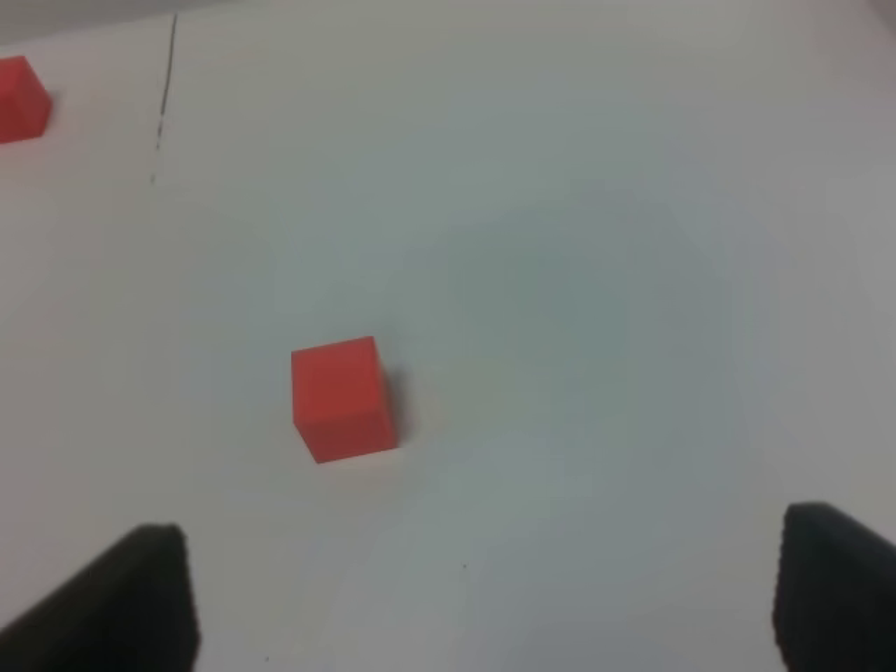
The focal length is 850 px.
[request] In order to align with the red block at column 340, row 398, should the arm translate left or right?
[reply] Left
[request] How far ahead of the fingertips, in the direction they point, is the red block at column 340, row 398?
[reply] 23.5 centimetres
